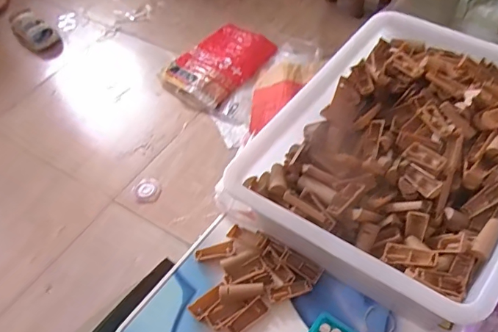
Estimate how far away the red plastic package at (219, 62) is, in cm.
148.9
